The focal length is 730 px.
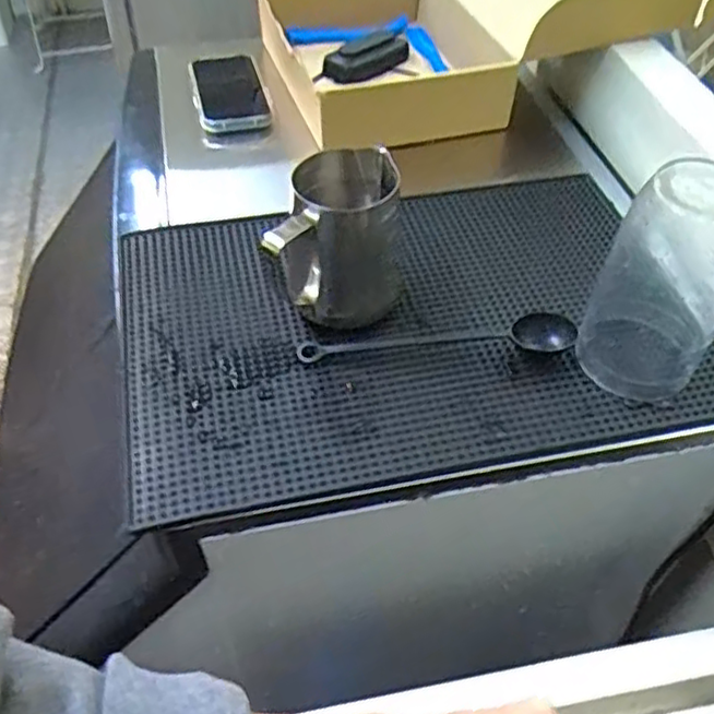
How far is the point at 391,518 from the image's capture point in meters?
0.504

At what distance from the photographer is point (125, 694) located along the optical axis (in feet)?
1.027

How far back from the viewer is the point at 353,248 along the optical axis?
540 mm

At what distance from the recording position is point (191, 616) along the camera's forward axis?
53.0 centimetres

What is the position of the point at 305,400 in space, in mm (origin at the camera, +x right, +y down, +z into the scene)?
(-37, 31, 523)

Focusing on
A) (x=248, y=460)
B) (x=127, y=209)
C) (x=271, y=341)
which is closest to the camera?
(x=248, y=460)

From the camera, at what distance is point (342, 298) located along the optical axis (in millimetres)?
551

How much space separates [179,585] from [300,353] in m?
0.187

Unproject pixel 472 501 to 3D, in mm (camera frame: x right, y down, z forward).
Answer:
(81, 101, 509)

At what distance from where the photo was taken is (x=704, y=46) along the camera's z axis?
2170mm

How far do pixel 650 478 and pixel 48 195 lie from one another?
6.925ft

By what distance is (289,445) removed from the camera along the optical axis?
0.498 meters

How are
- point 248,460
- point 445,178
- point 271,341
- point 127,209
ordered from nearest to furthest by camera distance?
1. point 248,460
2. point 271,341
3. point 127,209
4. point 445,178

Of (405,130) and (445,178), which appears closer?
(405,130)

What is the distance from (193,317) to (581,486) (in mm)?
319

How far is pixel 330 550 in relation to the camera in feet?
1.706

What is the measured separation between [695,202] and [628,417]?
16.1 cm

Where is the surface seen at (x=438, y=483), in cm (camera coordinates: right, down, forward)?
(5.4, 8.4, 48.4)

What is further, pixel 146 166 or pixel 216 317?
pixel 146 166

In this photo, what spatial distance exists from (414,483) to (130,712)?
9.04 inches

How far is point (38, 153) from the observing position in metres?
2.267

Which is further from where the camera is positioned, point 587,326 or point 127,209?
point 127,209

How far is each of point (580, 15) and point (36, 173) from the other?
198.0cm
